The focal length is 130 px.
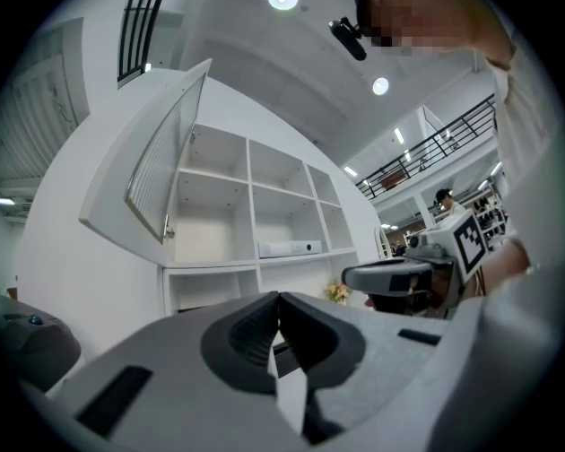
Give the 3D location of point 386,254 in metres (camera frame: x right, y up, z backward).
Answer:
(1.742, -0.476, -1.942)

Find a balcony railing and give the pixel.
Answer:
[443,143]

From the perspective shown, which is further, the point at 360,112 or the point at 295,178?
the point at 360,112

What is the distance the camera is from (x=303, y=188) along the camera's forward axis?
0.84 metres

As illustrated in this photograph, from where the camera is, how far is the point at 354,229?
1.48 m

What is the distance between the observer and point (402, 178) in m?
3.50

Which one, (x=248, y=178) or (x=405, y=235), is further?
(x=405, y=235)

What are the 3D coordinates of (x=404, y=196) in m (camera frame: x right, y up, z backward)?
(3.669, 0.876, -3.256)

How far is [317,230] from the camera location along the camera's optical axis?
0.73m

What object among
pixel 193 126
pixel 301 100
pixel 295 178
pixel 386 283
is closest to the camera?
pixel 386 283

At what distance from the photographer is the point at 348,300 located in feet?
2.66

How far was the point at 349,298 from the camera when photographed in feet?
2.66

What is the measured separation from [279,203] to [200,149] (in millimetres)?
536

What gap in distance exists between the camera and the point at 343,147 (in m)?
5.06

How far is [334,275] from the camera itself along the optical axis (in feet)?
3.05

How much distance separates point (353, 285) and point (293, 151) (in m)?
1.52

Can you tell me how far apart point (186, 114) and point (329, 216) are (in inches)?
38.61

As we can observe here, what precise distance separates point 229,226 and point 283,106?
5.20 metres
